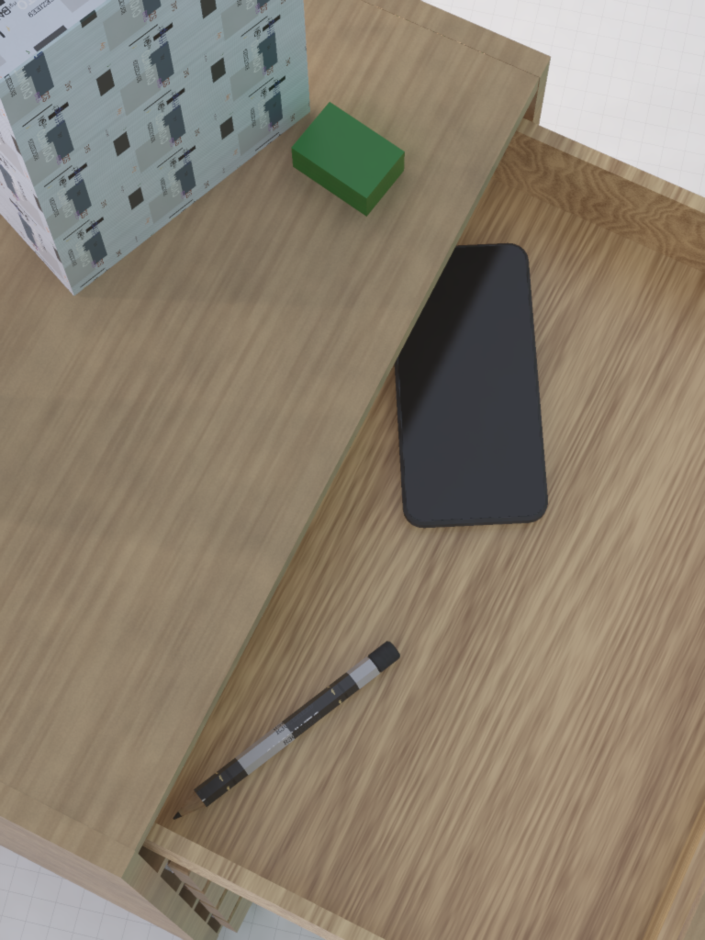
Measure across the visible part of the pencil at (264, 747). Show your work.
Physical size ≈ 13.4 cm
Opposite edges: (173, 818), (395, 647)
Size in pixels = sqrt((395 - 173)^2 + (818 - 647)^2) = 280 px
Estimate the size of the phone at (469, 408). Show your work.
Physical size ≈ 15.1 cm
Opposite edges: (460, 245), (476, 525)
Size in pixels = sqrt((476 - 460)^2 + (525 - 245)^2) = 280 px
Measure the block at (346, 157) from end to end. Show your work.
Physical size ≈ 4.8 cm
Opposite edges: (306, 130), (389, 187)
Size in pixels = sqrt((389 - 306)^2 + (187 - 130)^2) = 101 px
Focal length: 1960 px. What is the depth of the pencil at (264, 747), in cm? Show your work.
Distance from the camera = focal length * physical size / size in pixels = 1960 * 13.4 / 280 = 93.8 cm
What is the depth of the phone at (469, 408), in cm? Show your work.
Distance from the camera = focal length * physical size / size in pixels = 1960 * 15.1 / 280 = 105.7 cm
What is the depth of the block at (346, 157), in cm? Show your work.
Distance from the camera = focal length * physical size / size in pixels = 1960 * 4.8 / 101 = 93.1 cm
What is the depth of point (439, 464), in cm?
98.6
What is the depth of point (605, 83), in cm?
149.9
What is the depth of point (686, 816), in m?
0.94
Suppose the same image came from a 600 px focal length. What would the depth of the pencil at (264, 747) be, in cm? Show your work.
Distance from the camera = focal length * physical size / size in pixels = 600 * 13.4 / 280 = 28.7 cm
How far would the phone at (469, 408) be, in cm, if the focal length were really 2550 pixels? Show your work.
Distance from the camera = focal length * physical size / size in pixels = 2550 * 15.1 / 280 = 137.5 cm
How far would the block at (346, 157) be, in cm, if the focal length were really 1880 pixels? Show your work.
Distance from the camera = focal length * physical size / size in pixels = 1880 * 4.8 / 101 = 89.3 cm
